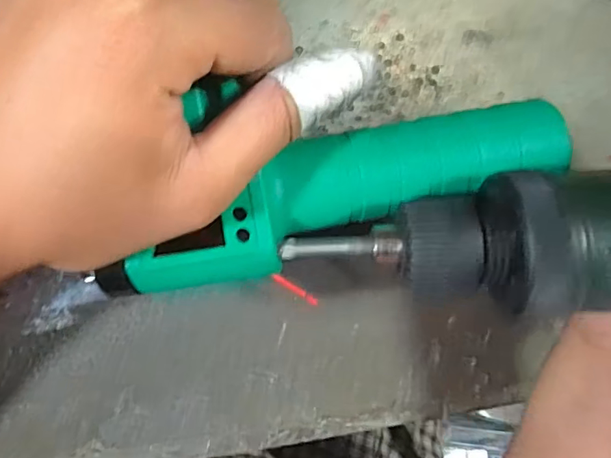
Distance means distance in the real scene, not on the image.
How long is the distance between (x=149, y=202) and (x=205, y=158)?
1.9 centimetres

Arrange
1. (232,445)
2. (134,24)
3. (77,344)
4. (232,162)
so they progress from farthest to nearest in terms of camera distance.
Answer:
(232,445), (77,344), (232,162), (134,24)

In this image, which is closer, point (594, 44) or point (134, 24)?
point (134, 24)

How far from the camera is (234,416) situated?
216mm

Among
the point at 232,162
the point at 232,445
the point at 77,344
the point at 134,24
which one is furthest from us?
the point at 232,445

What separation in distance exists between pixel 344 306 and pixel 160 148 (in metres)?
0.133

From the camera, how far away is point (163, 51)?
0.104 metres

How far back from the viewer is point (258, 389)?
0.713 feet

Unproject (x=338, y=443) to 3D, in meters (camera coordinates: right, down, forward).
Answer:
(0.021, 0.153, 0.387)

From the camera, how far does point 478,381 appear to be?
0.243 meters

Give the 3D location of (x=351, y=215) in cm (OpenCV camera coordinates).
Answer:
(1.5, -0.5, 16.9)

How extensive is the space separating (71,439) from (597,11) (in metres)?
0.297

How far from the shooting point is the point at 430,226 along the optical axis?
0.148 metres

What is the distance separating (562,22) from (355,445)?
0.306m

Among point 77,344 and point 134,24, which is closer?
point 134,24

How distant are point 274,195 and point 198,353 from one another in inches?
3.54

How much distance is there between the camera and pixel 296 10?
0.647ft

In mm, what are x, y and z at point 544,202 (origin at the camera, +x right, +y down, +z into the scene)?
(63, -8, 140)

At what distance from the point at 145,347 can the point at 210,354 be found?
2.7 cm

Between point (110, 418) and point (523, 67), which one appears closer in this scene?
point (110, 418)

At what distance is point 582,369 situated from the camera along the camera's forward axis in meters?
0.184

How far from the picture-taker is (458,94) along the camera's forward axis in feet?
0.724

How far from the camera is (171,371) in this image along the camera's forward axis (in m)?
0.208
